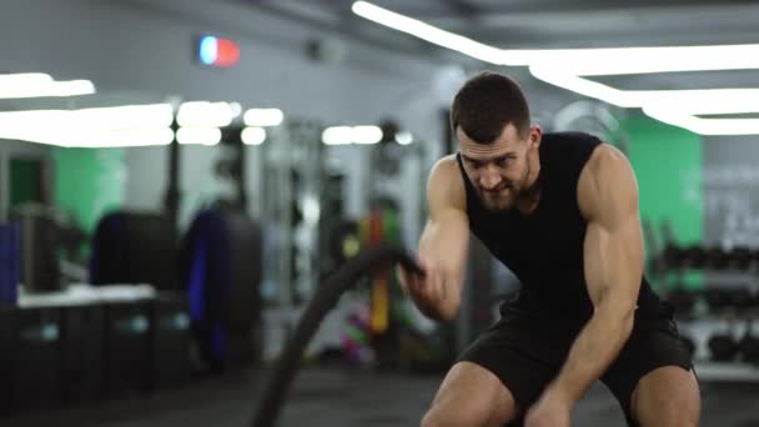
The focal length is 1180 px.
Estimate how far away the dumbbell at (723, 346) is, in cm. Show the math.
Opposite edges: (708, 347), (740, 347)
Real size ≈ 20.5 cm
Size in the image = 740 - 708 = 32 px
Depth = focal length × real size / size in the image = 1180 × 20.5 / 32 = 755.9 cm
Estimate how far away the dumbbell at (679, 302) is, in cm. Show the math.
Opposite edges: (666, 298), (695, 298)
Real size ≈ 19.2 cm
Size in the image = 695 - 666 = 29 px
Depth = focal length × real size / size in the image = 1180 × 19.2 / 29 = 781.2 cm
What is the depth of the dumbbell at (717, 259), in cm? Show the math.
Opposite edges: (717, 246), (717, 269)
Real size ≈ 15.6 cm
Size in the image = 269 - 246 = 23 px
Depth = focal length × real size / size in the image = 1180 × 15.6 / 23 = 800.3 cm
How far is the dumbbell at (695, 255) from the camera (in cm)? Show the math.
Opposite edges: (696, 245), (696, 267)
Real size ≈ 15.1 cm
Size in the image = 267 - 245 = 22 px
Depth = focal length × real size / size in the image = 1180 × 15.1 / 22 = 809.9 cm
